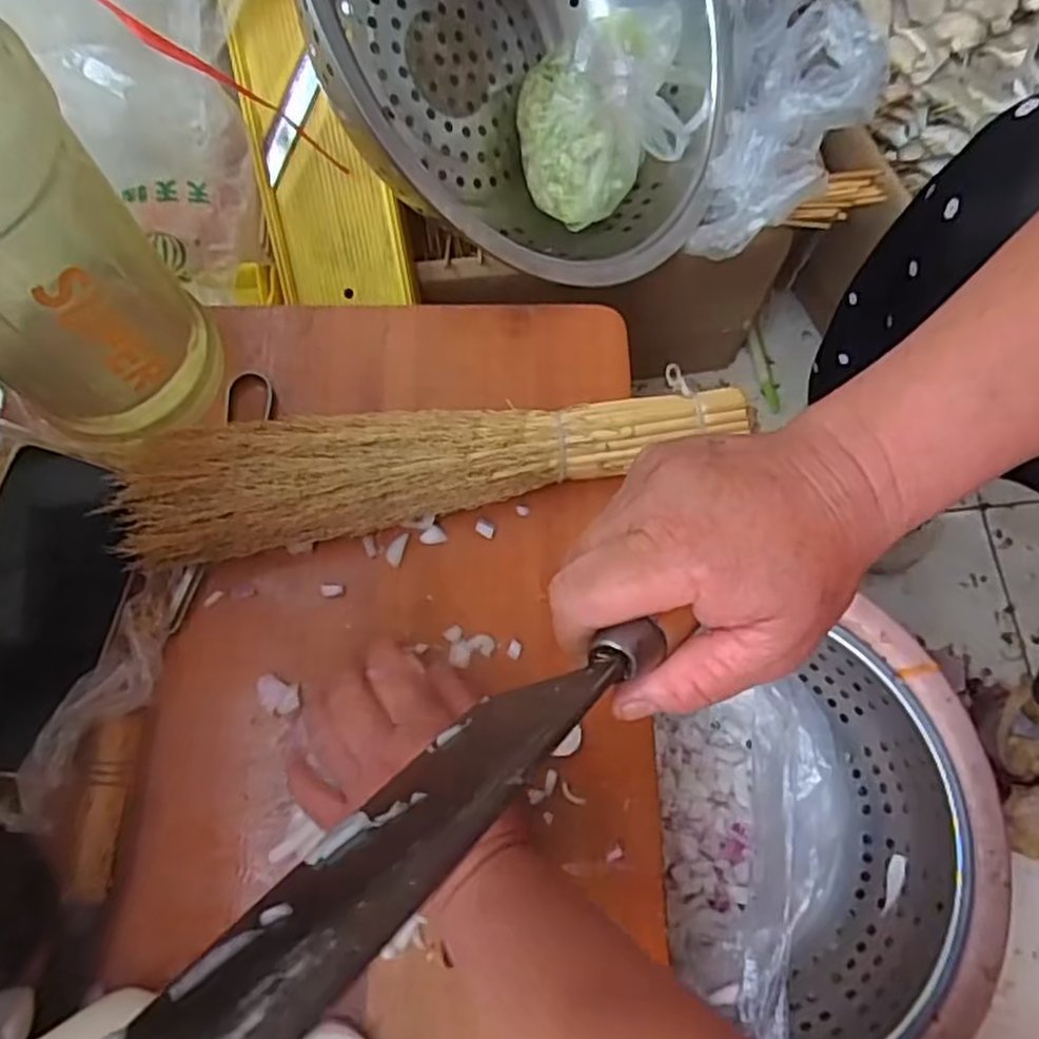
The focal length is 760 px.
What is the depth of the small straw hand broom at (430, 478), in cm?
42.7
